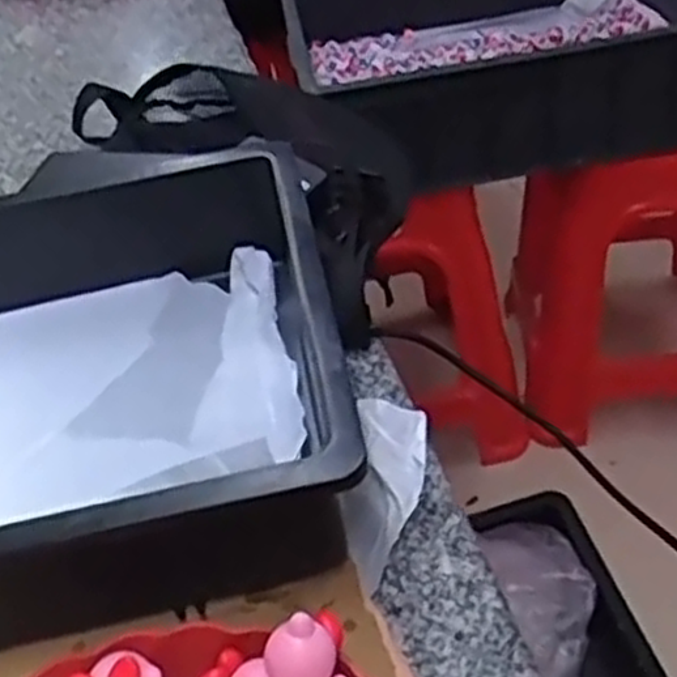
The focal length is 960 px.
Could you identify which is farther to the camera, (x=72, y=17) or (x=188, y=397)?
(x=72, y=17)

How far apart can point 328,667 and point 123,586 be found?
0.15 m

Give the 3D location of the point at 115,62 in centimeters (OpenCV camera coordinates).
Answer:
(-23.9, -29.8, 103.9)

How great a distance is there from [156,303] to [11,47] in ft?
1.86

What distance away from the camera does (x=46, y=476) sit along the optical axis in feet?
1.91

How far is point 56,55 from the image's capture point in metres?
1.06

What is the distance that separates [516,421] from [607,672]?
471 mm

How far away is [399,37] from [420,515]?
1.03 metres

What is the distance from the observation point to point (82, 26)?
1.12 meters

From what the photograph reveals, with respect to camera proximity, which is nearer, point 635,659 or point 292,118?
point 292,118

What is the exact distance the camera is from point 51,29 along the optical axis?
3.686 ft

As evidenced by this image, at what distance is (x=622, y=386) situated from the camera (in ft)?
5.13

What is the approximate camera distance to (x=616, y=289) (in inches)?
69.94

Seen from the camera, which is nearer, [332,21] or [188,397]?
[188,397]

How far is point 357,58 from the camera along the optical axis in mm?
1387

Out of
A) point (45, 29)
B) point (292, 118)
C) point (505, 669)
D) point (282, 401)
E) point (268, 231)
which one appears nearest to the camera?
point (505, 669)

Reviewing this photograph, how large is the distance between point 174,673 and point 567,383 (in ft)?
4.13

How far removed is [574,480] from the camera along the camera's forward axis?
1549 mm

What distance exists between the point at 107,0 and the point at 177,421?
0.76 m

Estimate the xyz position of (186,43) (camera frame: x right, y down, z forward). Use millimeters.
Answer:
(-166, -322, 1049)

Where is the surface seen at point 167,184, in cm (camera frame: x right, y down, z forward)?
(-11.8, -10.6, 66.8)

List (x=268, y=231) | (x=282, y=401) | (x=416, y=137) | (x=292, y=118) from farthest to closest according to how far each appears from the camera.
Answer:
(x=416, y=137) > (x=292, y=118) > (x=268, y=231) > (x=282, y=401)

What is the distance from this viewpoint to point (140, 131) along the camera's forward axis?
889 millimetres
